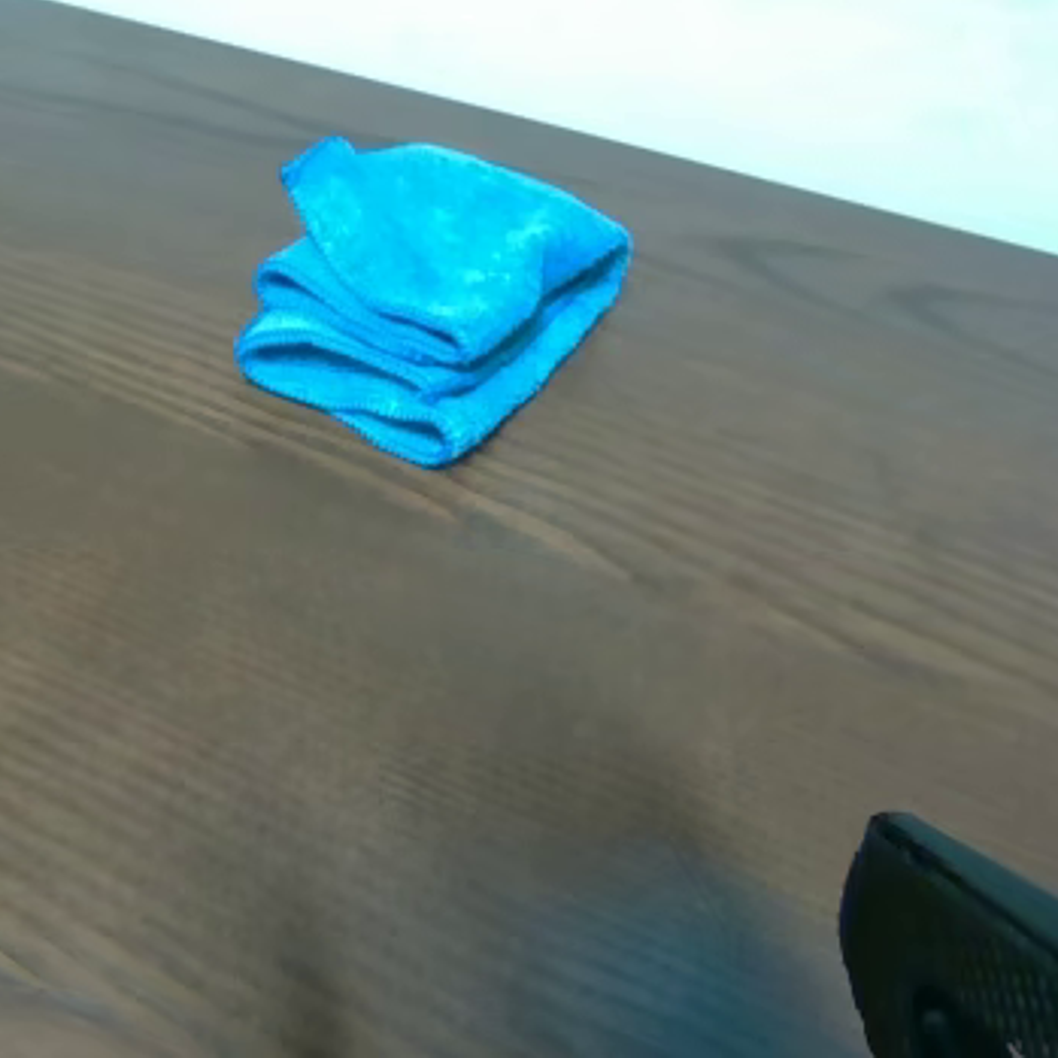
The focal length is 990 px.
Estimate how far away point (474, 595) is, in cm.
31.3
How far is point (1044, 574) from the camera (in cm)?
34.4
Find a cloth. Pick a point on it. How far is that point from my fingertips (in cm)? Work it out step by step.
Where the fingertips would meet: pixel (375, 863), depth: about 9.5 cm
Cloth: pixel (444, 286), depth: about 37.2 cm
Forward = object depth - fingertip depth = 37.2 - 9.5 = 27.7 cm
Right of the fingertips: about 2.3 cm
Down from the fingertips: about -12.0 cm
Total distance = sqrt(forward^2 + right^2 + down^2) = sqrt(27.7^2 + 2.3^2 + (-12.0)^2) = 30.3 cm
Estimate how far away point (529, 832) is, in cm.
25.4
